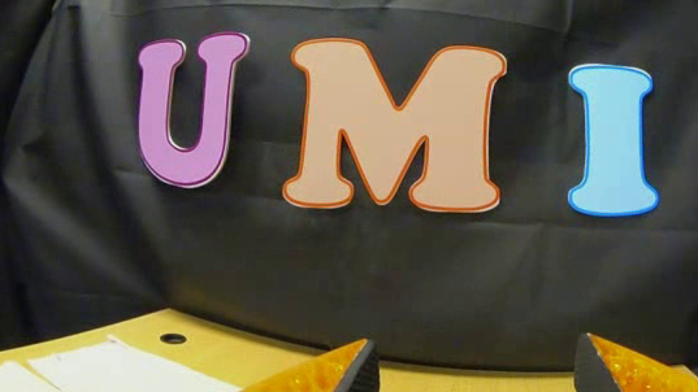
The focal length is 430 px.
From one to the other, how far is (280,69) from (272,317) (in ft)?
1.649

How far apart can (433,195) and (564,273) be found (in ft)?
0.857

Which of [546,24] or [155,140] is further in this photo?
[155,140]

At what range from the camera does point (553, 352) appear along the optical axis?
620mm

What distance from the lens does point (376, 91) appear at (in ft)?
2.086

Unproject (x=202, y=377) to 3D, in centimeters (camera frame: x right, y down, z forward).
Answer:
(-26.4, 32.9, 59.7)

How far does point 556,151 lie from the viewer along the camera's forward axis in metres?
0.586

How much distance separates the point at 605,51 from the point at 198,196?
2.577ft

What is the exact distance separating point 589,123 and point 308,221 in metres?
0.495

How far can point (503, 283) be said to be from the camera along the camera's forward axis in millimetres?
625

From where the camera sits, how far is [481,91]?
0.596m

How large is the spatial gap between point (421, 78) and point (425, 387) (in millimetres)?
574

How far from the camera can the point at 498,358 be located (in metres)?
0.655

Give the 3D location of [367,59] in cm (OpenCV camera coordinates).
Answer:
(2.0, -24.7, 63.6)

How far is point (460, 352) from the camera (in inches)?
26.46

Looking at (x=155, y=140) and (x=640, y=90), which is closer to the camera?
(x=640, y=90)

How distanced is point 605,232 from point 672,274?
0.168 metres

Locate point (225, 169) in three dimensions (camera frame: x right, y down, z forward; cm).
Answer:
(-22.5, -4.9, 72.8)

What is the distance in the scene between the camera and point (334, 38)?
0.648 metres

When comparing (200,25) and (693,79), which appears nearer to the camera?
(693,79)

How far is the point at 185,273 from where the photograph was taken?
2.633 ft
